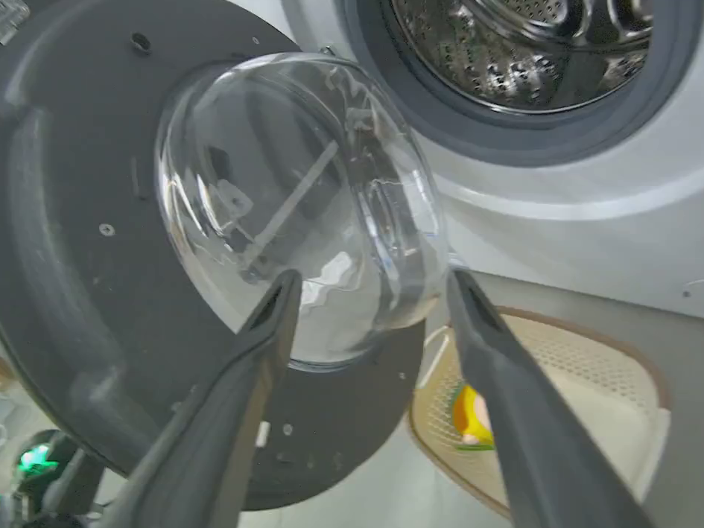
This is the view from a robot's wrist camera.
The distance from the camera to pixel (39,71) is 199 mm.
As for pixel (679,203) and pixel (285,487), the farther away is pixel (679,203).
The depth of pixel (413,53) is 479 mm.
